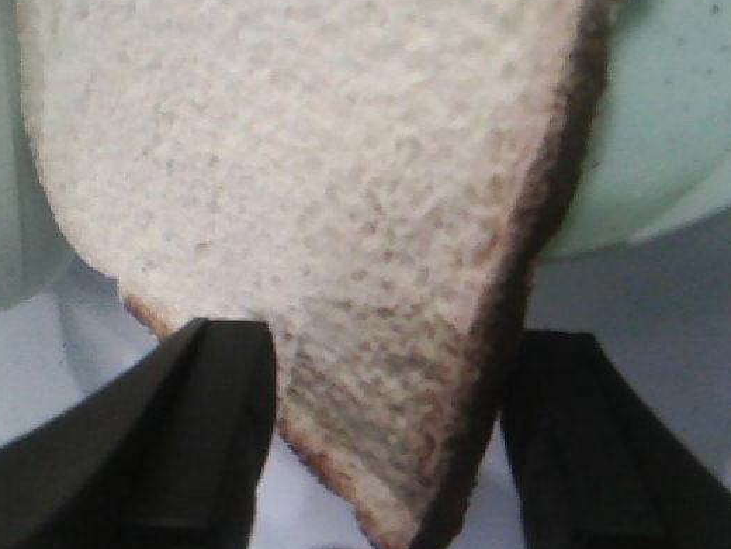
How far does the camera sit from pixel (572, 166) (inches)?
3.6 in or so.
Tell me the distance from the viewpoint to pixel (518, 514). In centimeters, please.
Around 16.2 cm.
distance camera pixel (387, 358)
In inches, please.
Depth: 4.5 in.
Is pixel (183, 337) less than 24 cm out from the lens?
yes
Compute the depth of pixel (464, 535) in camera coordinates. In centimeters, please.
Depth: 17.5 cm.
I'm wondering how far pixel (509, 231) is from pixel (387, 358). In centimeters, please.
Just about 3.2 cm.
